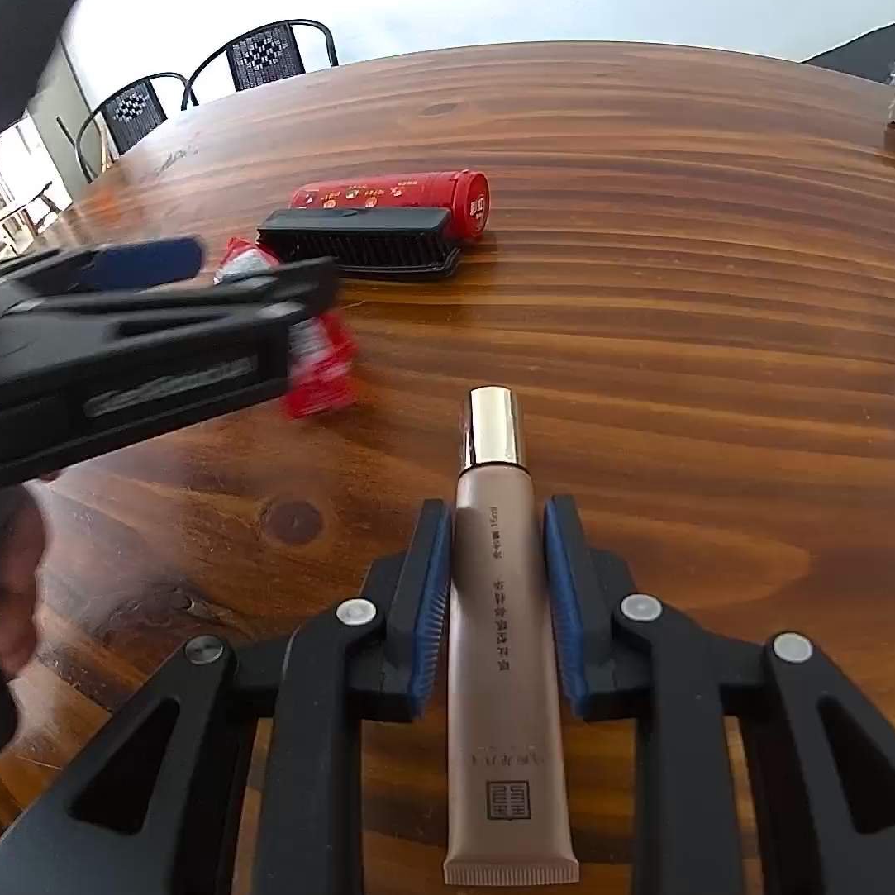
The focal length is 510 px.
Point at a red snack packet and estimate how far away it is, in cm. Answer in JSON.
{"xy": [322, 345], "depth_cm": 15.7}
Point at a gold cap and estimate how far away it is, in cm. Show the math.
Pixel: (492, 419)
Edges: (462, 428), (519, 425)
Span in pixels = √((519 − 462)² + (428 − 425)²) = 57 px
Actual span ≈ 1.5 cm
Depth = focal length × actual span / span in pixels = 510 × 1.5 / 57 = 13.4 cm
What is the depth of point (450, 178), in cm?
19.5
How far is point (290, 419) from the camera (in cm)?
16.6
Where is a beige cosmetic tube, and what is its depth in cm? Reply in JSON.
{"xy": [502, 568], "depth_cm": 10.3}
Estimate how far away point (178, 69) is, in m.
1.674
